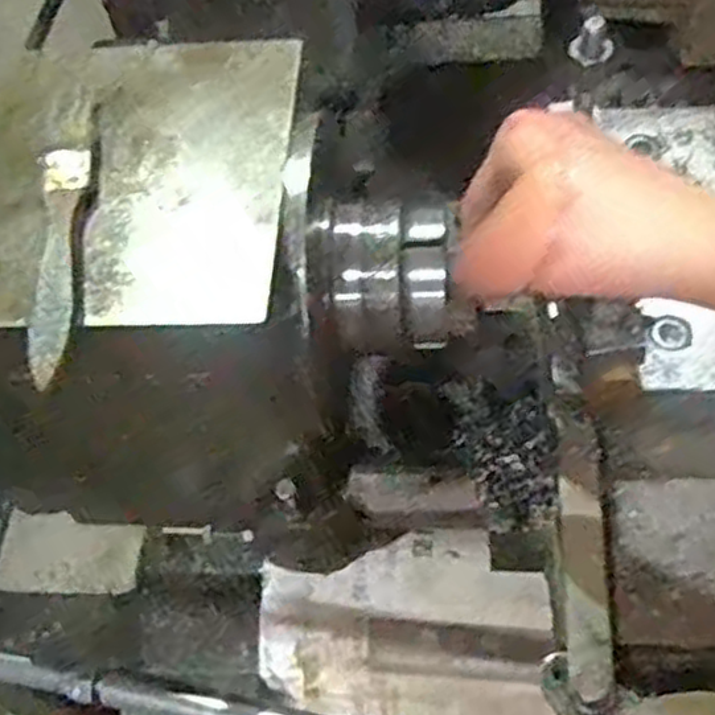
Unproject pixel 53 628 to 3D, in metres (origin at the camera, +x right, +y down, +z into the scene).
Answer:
(-0.196, 0.175, 0.590)

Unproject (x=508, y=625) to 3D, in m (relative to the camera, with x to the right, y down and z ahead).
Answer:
(0.090, 0.161, 0.538)

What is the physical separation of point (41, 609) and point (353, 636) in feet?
0.68

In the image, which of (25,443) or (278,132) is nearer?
(278,132)

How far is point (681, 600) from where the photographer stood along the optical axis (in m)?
0.39

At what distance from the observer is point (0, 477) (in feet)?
1.65

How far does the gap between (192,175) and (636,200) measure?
17.9cm

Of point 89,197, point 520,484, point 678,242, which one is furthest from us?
point 520,484

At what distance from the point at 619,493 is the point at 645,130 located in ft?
0.67

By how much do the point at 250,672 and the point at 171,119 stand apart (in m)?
0.35

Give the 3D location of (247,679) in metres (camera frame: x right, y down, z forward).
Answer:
(-0.069, 0.203, 0.571)

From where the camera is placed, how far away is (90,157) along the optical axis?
37.8 cm

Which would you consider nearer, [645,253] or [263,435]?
[645,253]

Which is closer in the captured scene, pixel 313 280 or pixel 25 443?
pixel 313 280

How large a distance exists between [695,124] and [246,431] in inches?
11.58

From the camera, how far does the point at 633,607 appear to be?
398 millimetres

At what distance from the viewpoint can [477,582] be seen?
21.36 inches

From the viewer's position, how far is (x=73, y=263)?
34.9cm

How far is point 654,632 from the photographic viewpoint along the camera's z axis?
1.282 feet

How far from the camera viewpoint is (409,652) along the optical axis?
0.55 meters

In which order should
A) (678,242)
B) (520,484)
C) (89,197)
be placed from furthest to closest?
(520,484) > (89,197) > (678,242)

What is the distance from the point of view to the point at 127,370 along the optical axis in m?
0.48

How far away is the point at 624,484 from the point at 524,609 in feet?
0.47
